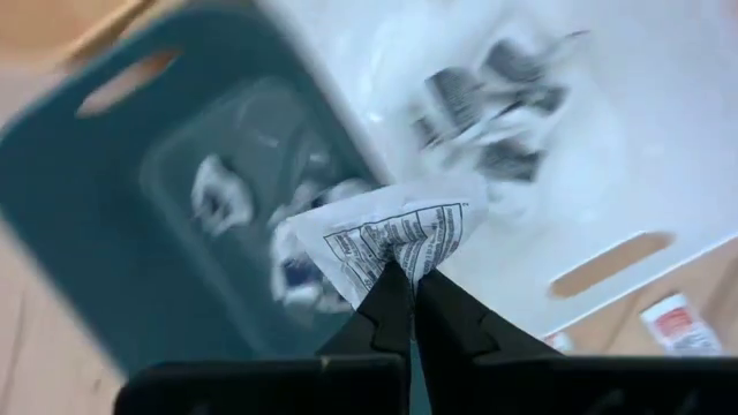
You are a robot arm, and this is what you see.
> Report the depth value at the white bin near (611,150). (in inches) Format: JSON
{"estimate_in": 8.4}
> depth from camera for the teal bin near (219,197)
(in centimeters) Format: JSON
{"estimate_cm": 22.6}
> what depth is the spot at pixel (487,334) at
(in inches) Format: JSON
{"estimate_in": 2.5}
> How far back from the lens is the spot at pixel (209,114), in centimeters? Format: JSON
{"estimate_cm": 21.9}
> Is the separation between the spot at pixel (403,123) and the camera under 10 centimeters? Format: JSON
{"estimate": false}
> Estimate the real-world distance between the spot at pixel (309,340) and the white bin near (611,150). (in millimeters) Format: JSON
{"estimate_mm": 218}
